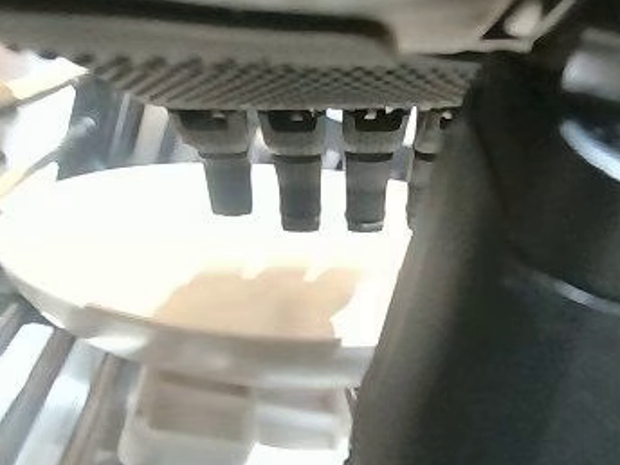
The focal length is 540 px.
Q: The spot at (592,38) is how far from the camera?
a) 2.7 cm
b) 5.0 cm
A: b
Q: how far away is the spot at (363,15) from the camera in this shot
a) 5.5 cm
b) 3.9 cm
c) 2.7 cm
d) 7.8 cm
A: a
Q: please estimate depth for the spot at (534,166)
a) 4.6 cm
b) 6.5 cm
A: a
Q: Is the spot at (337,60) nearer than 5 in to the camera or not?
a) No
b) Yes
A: b
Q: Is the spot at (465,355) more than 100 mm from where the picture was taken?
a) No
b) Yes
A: a
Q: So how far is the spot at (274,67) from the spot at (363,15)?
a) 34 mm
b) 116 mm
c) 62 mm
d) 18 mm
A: d
